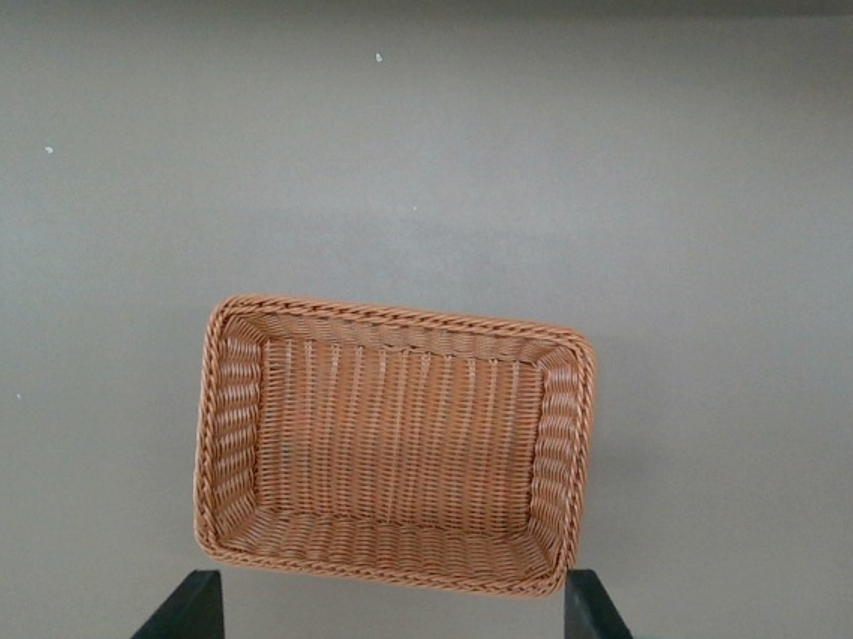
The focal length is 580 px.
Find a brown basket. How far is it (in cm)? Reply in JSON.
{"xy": [383, 443], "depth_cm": 57.8}
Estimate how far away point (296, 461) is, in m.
0.580
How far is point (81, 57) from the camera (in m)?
0.565
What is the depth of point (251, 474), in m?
0.572
